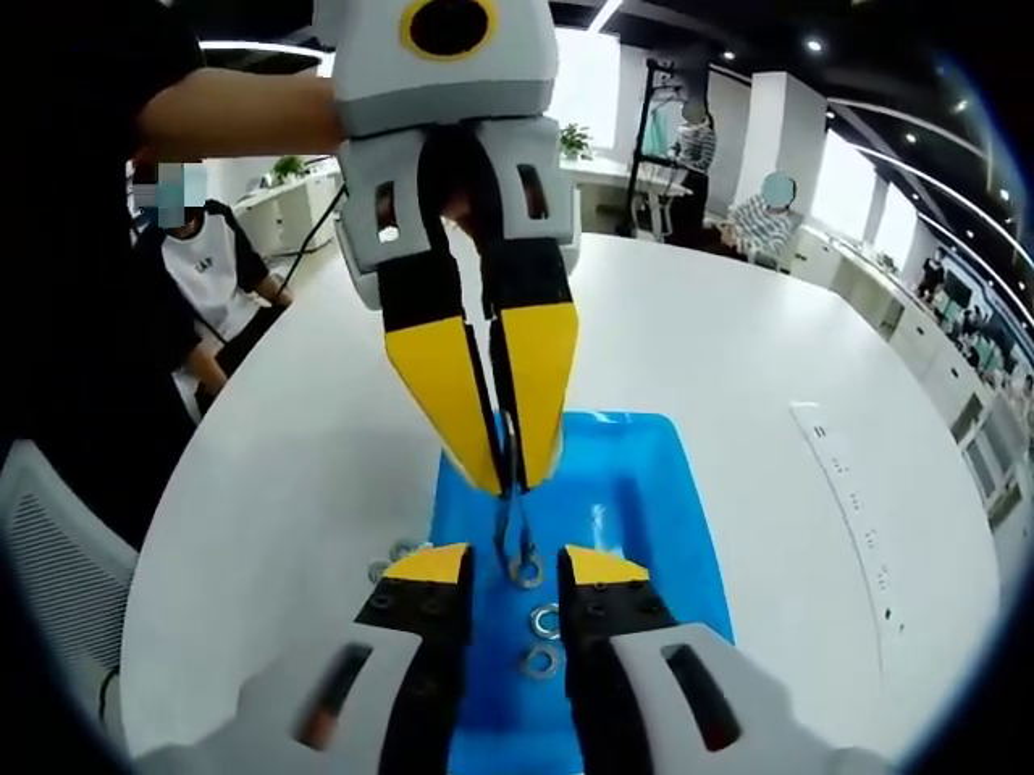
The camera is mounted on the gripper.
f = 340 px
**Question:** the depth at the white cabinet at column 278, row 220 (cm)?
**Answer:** Approximately 237.8 centimetres

